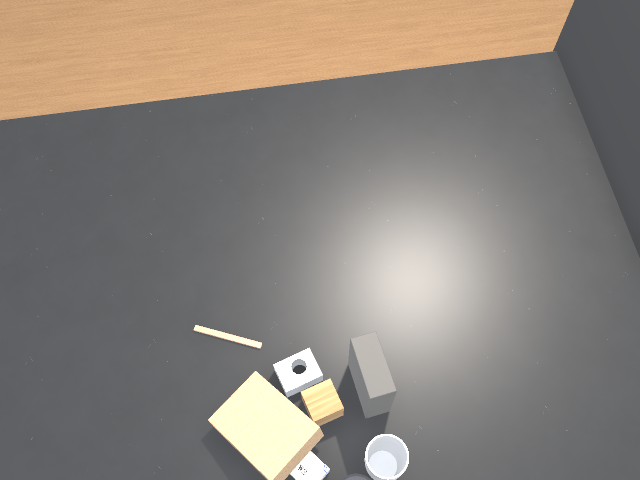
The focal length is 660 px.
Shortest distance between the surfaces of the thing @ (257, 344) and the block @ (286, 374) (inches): 1.8
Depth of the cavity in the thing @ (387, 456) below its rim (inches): 3.7
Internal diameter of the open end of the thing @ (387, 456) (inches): 2.3
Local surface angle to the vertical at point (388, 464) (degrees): 90
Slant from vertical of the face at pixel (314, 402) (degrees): 90
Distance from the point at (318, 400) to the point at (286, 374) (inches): 2.9
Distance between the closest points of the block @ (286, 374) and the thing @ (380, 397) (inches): 2.0
